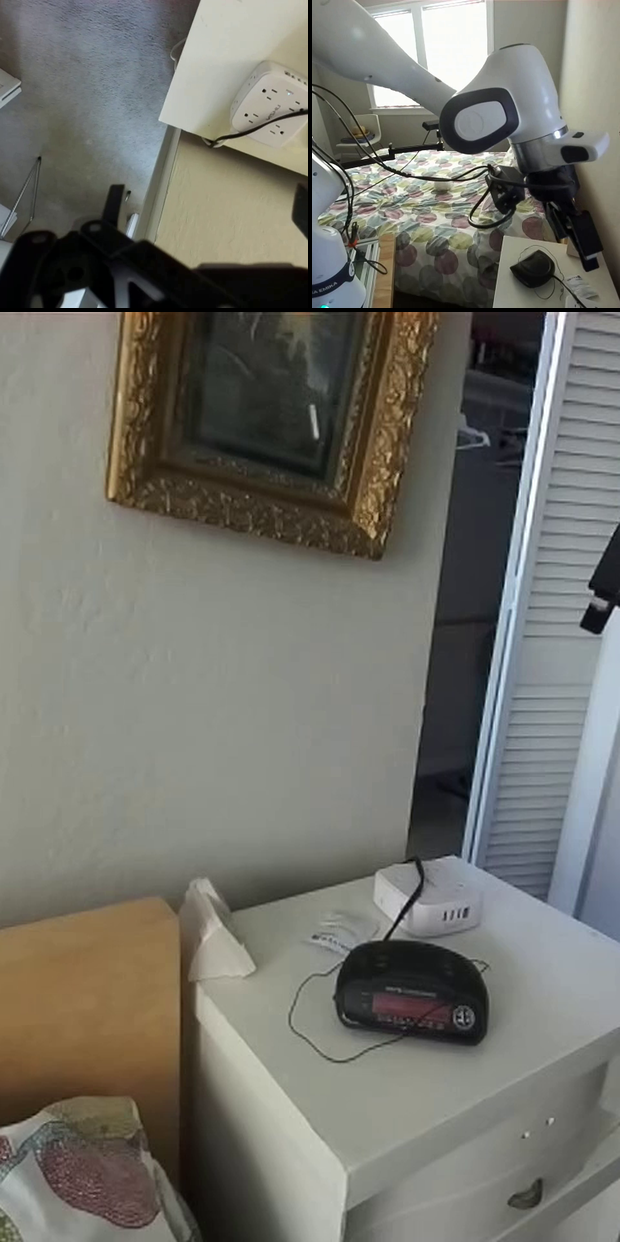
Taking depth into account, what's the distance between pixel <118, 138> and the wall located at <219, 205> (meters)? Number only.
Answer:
1.01
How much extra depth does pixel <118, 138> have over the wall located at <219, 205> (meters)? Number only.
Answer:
0.96
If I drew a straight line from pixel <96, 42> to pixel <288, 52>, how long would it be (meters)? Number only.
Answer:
0.90
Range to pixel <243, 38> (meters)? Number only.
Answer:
0.45
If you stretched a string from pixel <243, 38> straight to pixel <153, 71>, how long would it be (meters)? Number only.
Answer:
0.80
